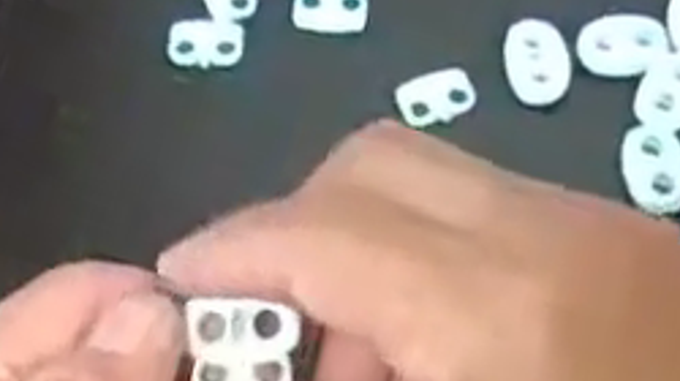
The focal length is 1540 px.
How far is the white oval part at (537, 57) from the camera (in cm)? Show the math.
Edges: (537, 19), (537, 107)
Physical span ≈ 2.2 cm
Span in the image = 107 − 19 = 88 px
Depth = focal length × physical span ÷ span in the image = 1540 × 2.2 ÷ 88 = 38.5 cm
